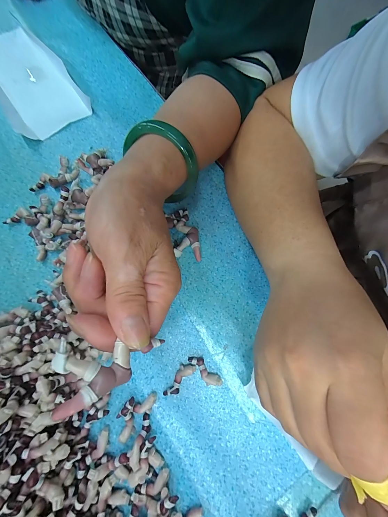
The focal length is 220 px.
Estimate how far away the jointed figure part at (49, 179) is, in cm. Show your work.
Edge pixels: (66, 157), (32, 192)
Physical span ≈ 5.7 cm
Apparent span = √((66 − 32)² + (192 − 157)²) = 49 px
Depth = focal length × physical span ÷ apparent span = 220 × 5.7 ÷ 49 = 25.6 cm
